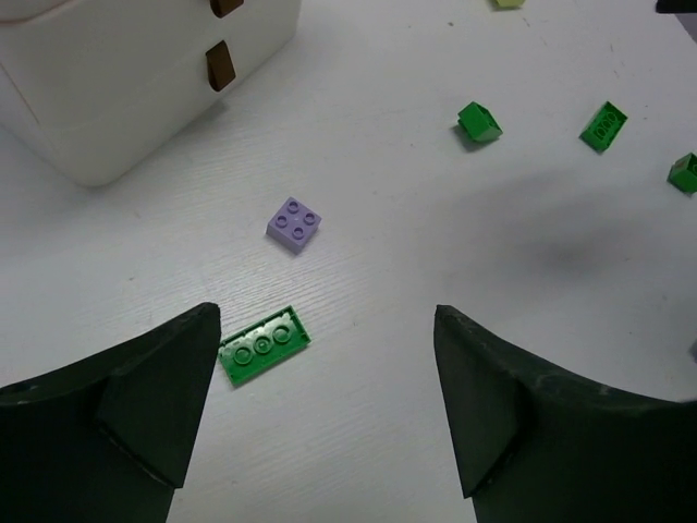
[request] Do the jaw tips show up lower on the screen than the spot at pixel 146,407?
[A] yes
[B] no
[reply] B
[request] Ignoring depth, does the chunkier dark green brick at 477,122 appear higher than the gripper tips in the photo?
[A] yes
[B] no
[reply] A
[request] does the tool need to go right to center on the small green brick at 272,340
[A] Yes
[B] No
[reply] B
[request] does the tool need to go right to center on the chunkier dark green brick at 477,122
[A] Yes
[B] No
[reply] A
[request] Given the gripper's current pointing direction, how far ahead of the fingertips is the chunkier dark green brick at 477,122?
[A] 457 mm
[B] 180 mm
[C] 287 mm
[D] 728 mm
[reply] C
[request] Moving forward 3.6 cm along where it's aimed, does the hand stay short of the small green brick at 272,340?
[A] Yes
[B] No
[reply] A
